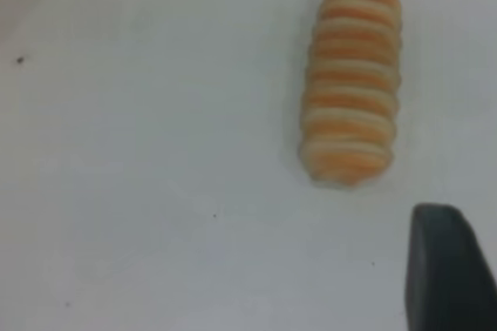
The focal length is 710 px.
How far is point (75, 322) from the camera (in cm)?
43.5
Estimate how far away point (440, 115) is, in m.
0.496
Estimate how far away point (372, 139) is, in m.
0.445
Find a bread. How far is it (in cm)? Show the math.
Location: (354, 79)
Edge pixels: (305, 79), (399, 86)
Size in pixels = √((399 − 305)² + (86 − 79)²) = 94 px
Actual size ≈ 6.1 cm
Distance from the camera = focal length × actual size ÷ size in pixels = 710 × 6.1 ÷ 94 = 46.1 cm
